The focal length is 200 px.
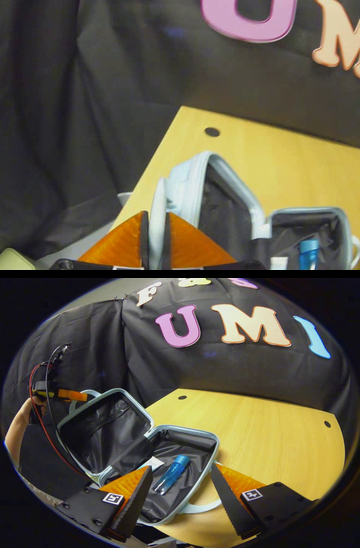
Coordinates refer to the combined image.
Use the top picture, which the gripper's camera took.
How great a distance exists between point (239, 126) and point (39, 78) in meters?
0.703

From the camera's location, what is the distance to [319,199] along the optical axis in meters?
0.425

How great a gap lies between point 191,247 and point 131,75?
2.206 feet

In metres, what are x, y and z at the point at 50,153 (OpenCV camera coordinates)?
(-0.465, 0.074, 0.597)

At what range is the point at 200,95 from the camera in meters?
0.674

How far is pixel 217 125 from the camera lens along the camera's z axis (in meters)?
0.690

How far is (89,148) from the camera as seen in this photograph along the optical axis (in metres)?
0.761

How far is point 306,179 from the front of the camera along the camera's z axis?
19.24 inches

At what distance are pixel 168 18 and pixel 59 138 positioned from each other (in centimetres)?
60.1

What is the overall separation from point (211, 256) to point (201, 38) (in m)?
0.610

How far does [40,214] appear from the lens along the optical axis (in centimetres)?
58.1

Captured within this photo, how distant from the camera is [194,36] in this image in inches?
21.04

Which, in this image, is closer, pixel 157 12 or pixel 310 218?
pixel 310 218

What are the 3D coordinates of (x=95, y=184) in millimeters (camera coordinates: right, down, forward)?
(-395, 266, 840)

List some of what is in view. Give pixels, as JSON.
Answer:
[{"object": "suitcase lid", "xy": [190, 186]}]

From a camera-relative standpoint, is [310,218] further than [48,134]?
No

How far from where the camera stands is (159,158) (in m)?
0.528
